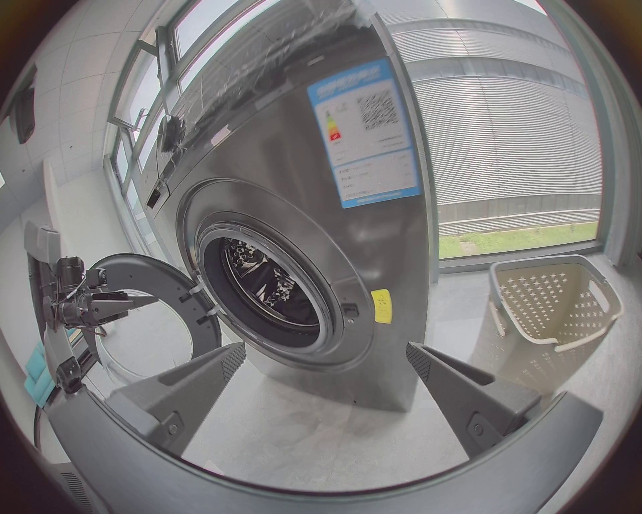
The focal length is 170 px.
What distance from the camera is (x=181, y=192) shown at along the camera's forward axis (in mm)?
237

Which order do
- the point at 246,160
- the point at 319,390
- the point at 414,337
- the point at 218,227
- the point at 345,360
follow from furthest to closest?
the point at 319,390 > the point at 345,360 > the point at 218,227 > the point at 414,337 > the point at 246,160

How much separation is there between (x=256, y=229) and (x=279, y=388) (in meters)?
0.683

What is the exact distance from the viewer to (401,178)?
0.403 ft

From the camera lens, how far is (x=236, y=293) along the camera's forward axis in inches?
17.11

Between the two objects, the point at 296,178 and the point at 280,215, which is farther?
the point at 280,215

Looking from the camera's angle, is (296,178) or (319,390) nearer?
(296,178)

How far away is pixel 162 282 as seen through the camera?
32.5 centimetres

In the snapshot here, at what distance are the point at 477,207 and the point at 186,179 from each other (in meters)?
1.130

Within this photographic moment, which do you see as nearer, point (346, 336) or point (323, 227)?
point (323, 227)

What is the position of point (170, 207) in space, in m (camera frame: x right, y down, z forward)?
(-0.311, -0.102, 0.278)

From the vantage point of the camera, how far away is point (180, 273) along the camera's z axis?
36.3 cm

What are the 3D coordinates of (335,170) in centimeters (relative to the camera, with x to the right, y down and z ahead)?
(1.2, -7.4, 13.9)

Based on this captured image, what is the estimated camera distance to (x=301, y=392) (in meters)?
0.557

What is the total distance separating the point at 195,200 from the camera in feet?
0.785

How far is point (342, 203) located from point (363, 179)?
0.029m

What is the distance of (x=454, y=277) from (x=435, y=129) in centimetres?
75.7

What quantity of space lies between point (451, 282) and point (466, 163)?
0.608m

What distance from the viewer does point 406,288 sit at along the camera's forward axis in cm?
17.3

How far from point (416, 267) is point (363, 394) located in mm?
411

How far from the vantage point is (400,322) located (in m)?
0.199

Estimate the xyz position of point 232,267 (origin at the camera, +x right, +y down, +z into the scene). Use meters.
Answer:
(-0.230, 0.027, 0.420)

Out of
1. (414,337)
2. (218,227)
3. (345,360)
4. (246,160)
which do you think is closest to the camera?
(246,160)
